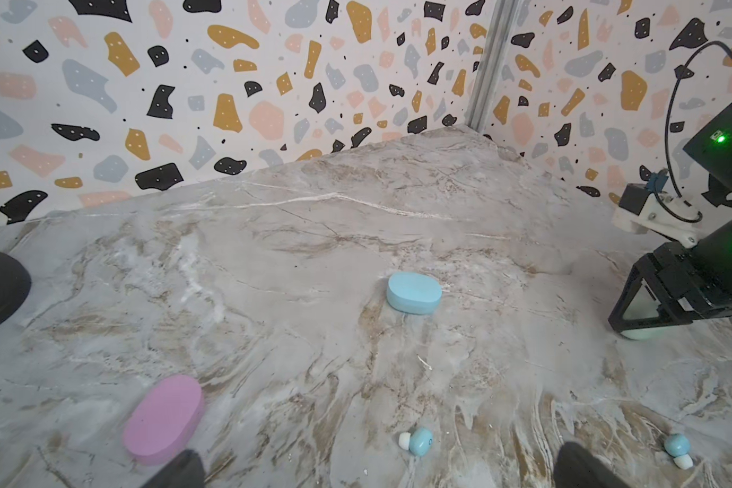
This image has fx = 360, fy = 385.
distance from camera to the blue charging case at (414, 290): 0.38 m
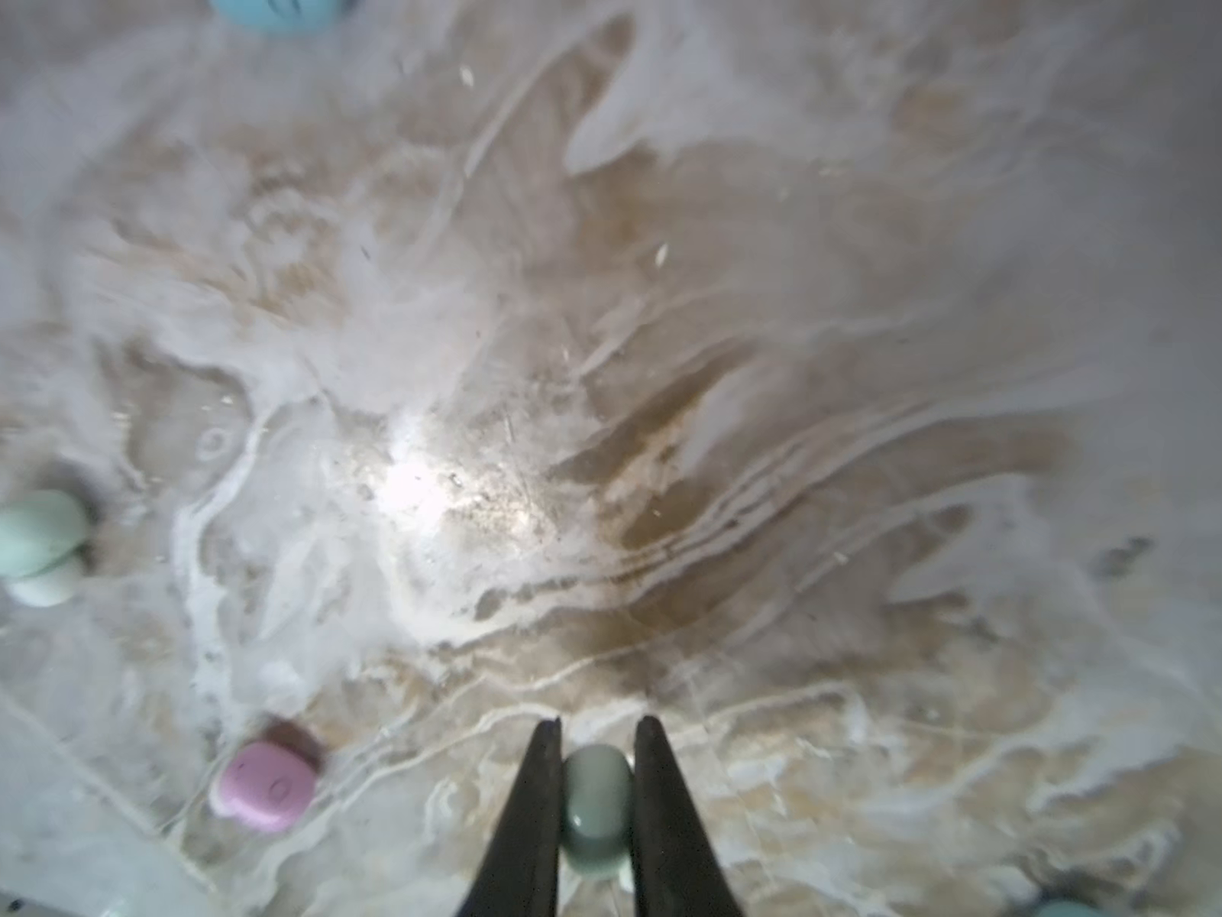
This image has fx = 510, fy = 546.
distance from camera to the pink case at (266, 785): 0.12 m
